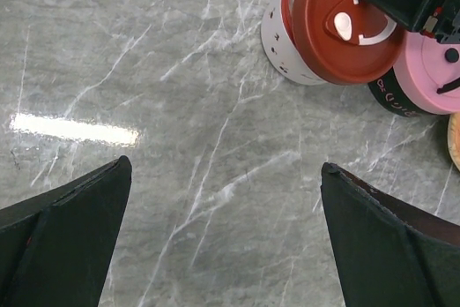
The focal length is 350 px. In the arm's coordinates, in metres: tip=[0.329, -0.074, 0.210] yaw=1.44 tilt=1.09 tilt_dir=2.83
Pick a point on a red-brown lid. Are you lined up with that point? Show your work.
Red-brown lid: pixel (346, 39)
Spot straight below the gripper: (166, 178)
Gap right in the picture: about 0.136 m
Gap up in the picture: about 0.120 m
Picture right, in the arm's axes = (cos(yaw), sin(yaw)) = (cos(1.44), sin(1.44)) = (0.130, 0.991)
Picture up, in the arm's axes = (-sin(yaw), cos(yaw)) = (-0.991, 0.130)
Move = gap right * picture right + gap up * picture up = 0.136 * (0.130, 0.991) + 0.120 * (-0.991, 0.130) = (-0.101, 0.150) m
Goal = tip + move = (0.329, -0.074) + (-0.101, 0.150) = (0.228, 0.076) m
Distance to move = sqrt((-0.101)^2 + 0.150^2) = 0.181 m
Lined up (within 0.02 m)? 0.181 >= 0.02, so no
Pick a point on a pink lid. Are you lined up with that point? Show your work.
Pink lid: pixel (428, 63)
Spot straight below the gripper: (166, 178)
Gap right in the picture: about 0.255 m
Gap up in the picture: about 0.121 m
Picture right, in the arm's axes = (cos(yaw), sin(yaw)) = (cos(1.44), sin(1.44)) = (0.130, 0.991)
Picture up, in the arm's axes = (-sin(yaw), cos(yaw)) = (-0.991, 0.130)
Move = gap right * picture right + gap up * picture up = 0.255 * (0.130, 0.991) + 0.121 * (-0.991, 0.130) = (-0.087, 0.268) m
Goal = tip + move = (0.329, -0.074) + (-0.087, 0.268) = (0.242, 0.194) m
Distance to move = sqrt((-0.087)^2 + 0.268^2) = 0.282 m
Lined up (within 0.02 m)? 0.282 >= 0.02, so no
